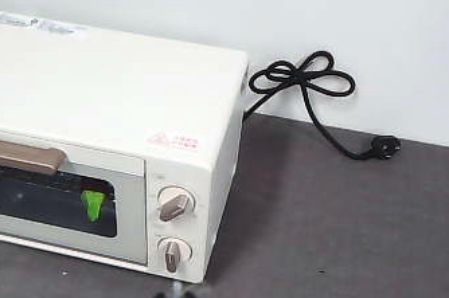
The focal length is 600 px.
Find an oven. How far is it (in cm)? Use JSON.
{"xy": [57, 137], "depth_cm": 57.4}
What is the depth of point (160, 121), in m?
0.596
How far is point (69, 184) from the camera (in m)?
0.623
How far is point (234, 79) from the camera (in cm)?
65.5
